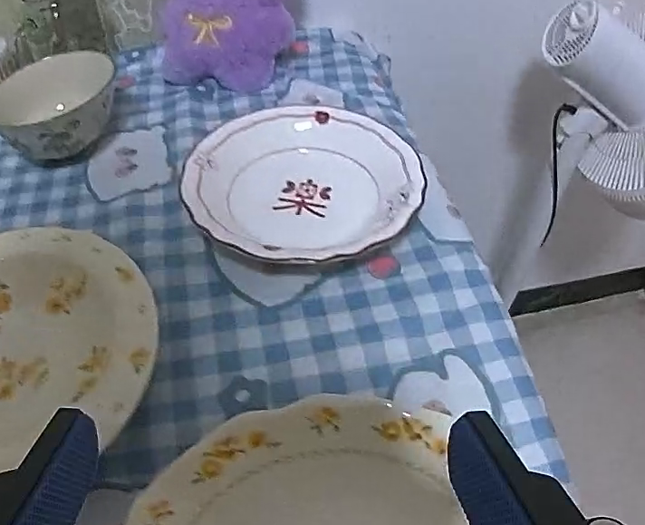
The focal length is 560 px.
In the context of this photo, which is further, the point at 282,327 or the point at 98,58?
the point at 98,58

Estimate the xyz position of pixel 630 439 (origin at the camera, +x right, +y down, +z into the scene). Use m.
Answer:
(0.683, 0.378, 1.045)

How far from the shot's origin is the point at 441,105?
29.99 inches

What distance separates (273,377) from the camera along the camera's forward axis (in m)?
0.324

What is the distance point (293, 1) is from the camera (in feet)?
1.983

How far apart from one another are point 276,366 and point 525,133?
0.671 meters

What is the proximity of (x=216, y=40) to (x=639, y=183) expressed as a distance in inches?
19.29

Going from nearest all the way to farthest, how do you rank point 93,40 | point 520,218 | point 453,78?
point 93,40 < point 453,78 < point 520,218

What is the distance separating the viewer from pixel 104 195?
17.08 inches

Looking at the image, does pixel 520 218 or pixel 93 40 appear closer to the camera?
pixel 93 40

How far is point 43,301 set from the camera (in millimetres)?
348

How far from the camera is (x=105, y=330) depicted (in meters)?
0.321

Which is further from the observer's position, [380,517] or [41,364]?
[41,364]

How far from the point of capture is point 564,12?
22.13 inches

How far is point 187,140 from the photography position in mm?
470

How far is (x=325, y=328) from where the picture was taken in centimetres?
35.0

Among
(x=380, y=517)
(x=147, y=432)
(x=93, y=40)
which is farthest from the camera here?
(x=93, y=40)

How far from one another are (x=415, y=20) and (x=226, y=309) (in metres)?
0.483

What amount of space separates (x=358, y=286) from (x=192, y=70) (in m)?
0.298

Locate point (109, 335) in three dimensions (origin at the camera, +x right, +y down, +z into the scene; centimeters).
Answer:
(-12.7, 4.4, 31.6)

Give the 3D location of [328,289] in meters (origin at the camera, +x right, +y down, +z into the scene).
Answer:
(0.004, 0.018, 0.372)

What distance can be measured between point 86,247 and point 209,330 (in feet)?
0.335

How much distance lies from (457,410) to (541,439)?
0.054m
